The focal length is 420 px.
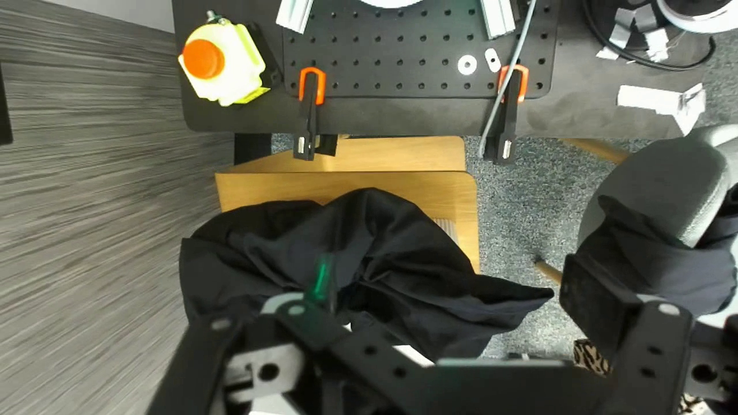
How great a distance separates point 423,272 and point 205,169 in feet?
2.275

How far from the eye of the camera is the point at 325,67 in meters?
0.490

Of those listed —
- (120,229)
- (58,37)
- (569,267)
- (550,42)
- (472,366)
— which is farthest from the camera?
(120,229)

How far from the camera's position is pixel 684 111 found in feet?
1.475

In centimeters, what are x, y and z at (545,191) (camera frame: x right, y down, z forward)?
(51.8, -5.5, 125.0)

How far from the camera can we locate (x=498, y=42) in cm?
44.8

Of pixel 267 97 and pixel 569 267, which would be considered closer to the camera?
pixel 569 267

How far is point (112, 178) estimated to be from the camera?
71.8cm

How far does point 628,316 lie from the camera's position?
0.122 meters

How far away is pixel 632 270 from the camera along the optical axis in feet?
1.774

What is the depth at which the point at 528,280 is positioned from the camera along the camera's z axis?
1335 millimetres

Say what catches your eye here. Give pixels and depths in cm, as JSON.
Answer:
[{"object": "black bench", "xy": [403, 119], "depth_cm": 49.7}, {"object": "yellow box", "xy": [233, 69], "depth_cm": 46.5}]

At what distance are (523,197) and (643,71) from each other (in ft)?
2.771

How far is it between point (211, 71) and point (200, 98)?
8.9 cm

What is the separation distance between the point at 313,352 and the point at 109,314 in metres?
0.818

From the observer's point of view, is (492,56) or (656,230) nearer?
(492,56)

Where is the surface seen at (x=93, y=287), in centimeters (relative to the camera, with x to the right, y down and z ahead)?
(-46.4, 13.0, 71.0)

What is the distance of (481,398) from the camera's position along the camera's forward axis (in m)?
0.079
